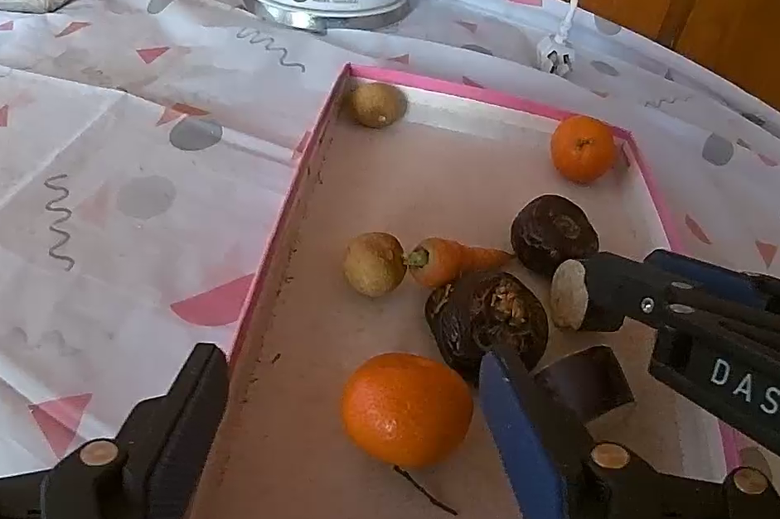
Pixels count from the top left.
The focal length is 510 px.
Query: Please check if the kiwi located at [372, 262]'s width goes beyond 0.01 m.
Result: Yes.
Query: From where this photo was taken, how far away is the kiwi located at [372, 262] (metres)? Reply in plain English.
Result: I'd estimate 0.195 m.
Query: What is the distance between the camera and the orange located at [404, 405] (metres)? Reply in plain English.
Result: I'd say 0.140 m.
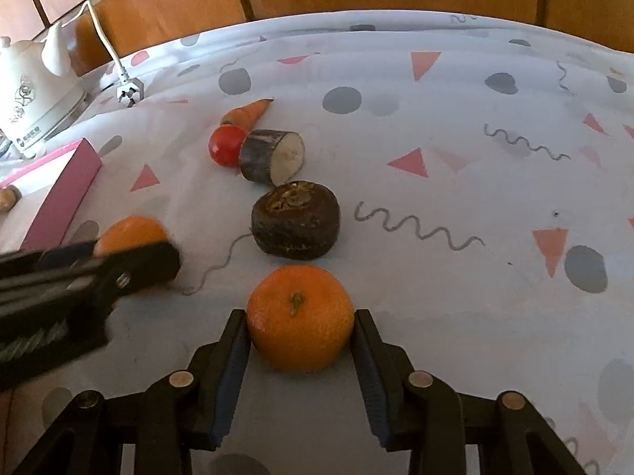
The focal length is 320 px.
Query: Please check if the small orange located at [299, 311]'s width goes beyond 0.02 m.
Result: Yes.
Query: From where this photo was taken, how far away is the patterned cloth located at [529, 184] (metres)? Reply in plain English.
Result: I'd estimate 0.153 m.
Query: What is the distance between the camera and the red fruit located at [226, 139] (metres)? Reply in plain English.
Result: I'd say 0.195 m.
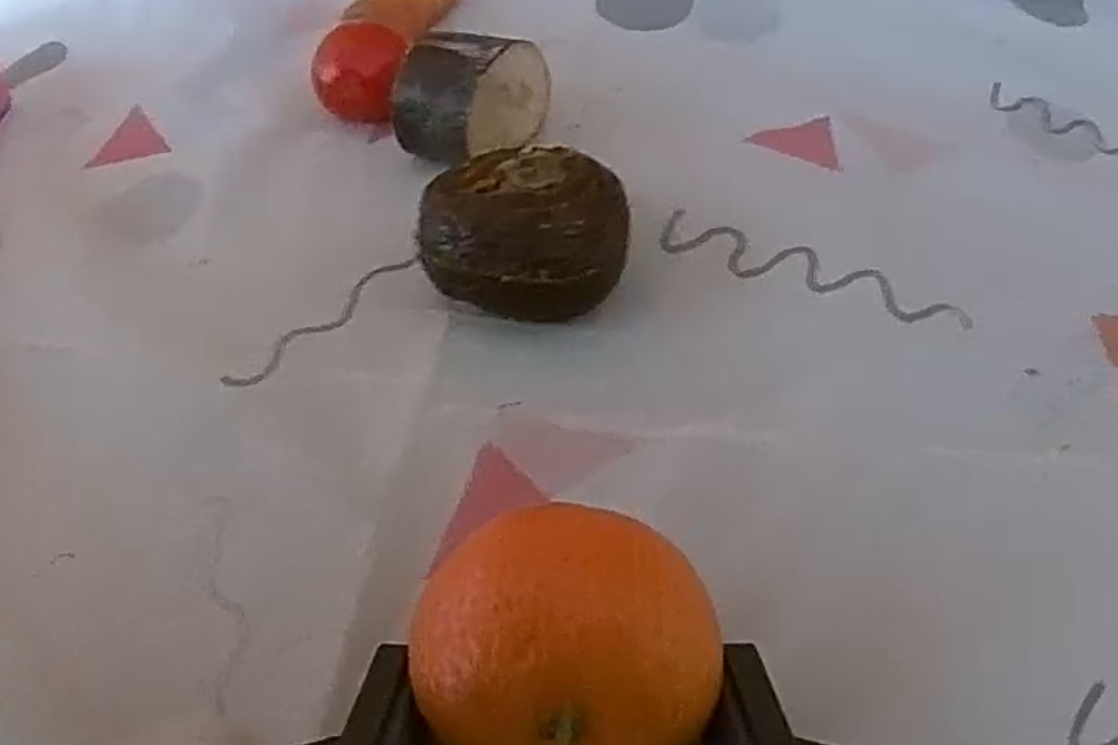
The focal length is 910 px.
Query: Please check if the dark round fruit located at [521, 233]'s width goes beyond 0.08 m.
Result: No.
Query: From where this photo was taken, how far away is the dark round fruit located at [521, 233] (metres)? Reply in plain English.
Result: I'd estimate 0.167 m.
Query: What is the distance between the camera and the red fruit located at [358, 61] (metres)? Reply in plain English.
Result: I'd say 0.214 m.
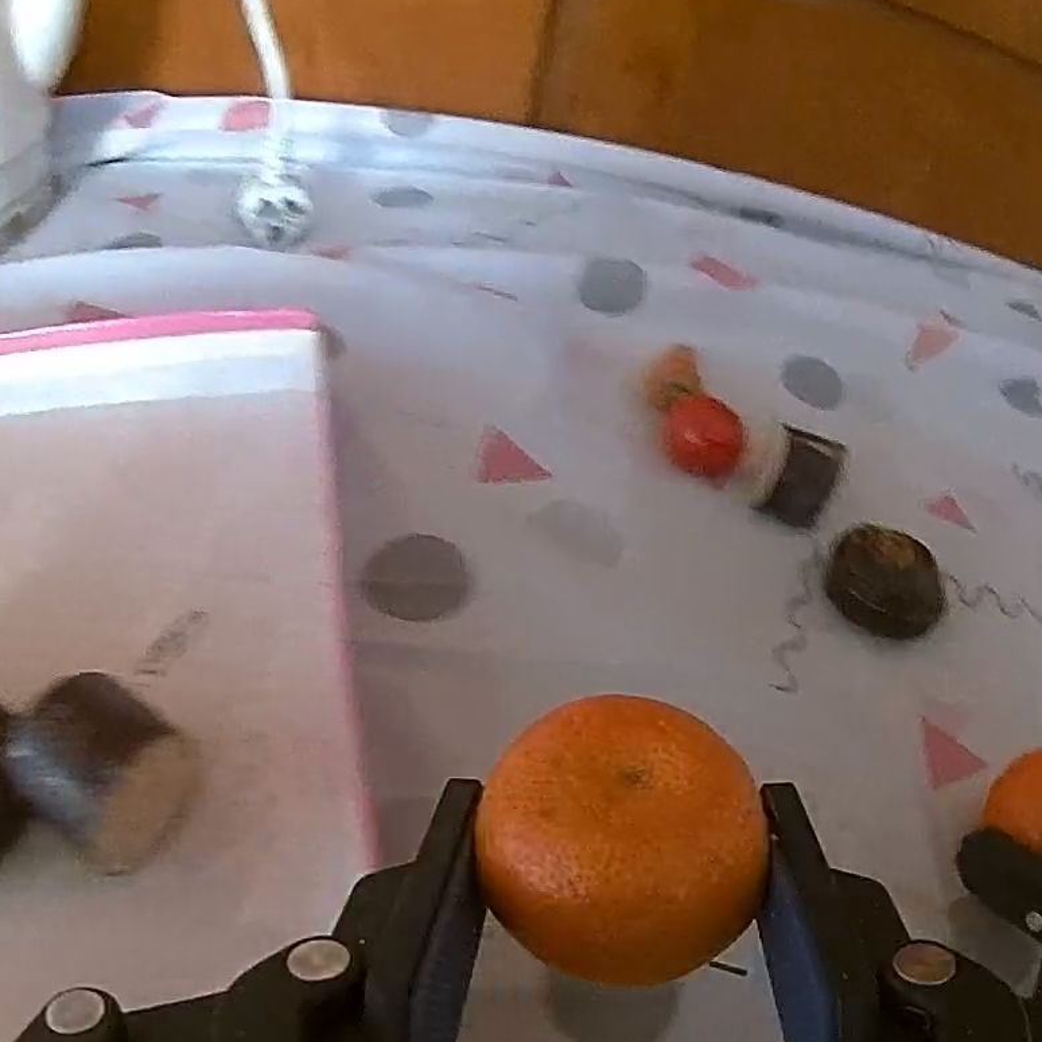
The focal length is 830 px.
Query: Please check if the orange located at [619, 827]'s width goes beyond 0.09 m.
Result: No.
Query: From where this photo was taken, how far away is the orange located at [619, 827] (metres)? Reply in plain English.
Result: I'd estimate 0.099 m.
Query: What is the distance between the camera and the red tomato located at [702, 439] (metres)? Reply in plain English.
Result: I'd say 0.283 m.
